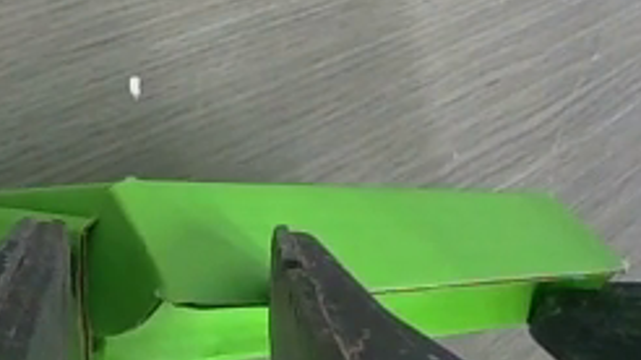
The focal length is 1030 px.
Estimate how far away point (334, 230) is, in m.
0.185
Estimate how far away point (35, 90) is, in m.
0.237
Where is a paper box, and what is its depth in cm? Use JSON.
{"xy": [168, 251], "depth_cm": 15.5}
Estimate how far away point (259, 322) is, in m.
0.169
